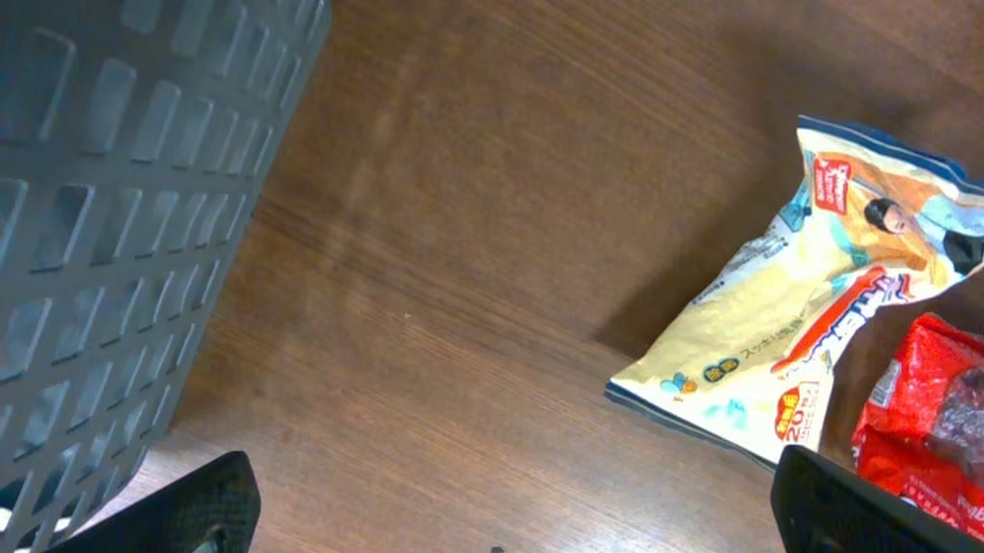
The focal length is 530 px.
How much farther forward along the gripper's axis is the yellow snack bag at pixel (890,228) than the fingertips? 0.154 m more.
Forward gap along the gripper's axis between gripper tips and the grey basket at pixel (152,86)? That'd be 0.099 m.
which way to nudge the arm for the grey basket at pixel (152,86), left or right Left, that's it.
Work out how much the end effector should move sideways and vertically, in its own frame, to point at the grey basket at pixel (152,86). Move 0.110 m left and 0.059 m up.
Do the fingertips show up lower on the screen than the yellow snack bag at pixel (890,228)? Yes.
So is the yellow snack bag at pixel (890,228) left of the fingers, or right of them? Confirmed: right.
